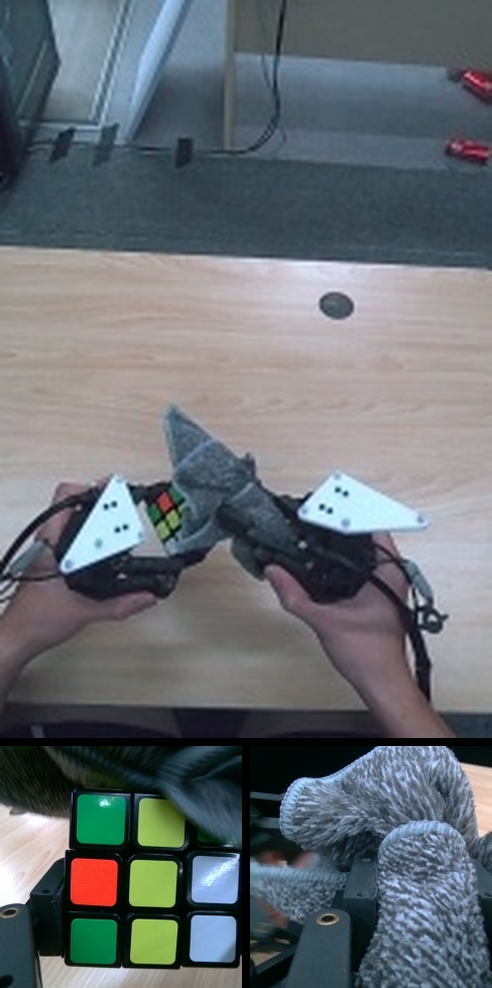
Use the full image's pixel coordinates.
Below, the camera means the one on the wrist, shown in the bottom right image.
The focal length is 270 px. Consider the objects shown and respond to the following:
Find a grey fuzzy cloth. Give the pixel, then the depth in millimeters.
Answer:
[409, 835], 84 millimeters

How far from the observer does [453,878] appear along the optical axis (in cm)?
7.7

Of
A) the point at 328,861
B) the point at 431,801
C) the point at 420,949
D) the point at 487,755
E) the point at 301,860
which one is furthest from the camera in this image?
the point at 487,755

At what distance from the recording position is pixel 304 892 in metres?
0.107

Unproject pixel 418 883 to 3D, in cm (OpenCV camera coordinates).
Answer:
(1.4, 0.5, 7.7)

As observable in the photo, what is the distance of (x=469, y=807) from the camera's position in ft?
0.314

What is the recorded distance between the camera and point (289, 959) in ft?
0.236

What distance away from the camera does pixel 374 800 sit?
9.3cm

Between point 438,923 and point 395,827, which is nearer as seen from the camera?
point 438,923

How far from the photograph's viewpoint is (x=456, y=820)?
0.094 metres

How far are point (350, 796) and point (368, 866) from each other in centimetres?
2.6

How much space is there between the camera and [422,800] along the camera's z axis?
90mm

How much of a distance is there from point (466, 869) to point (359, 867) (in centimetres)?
3.5

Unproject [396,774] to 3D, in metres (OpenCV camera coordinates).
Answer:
(0.009, -0.032, 0.091)

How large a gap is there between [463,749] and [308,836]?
4.720ft

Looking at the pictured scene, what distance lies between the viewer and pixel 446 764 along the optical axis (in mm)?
90

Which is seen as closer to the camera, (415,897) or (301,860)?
(415,897)
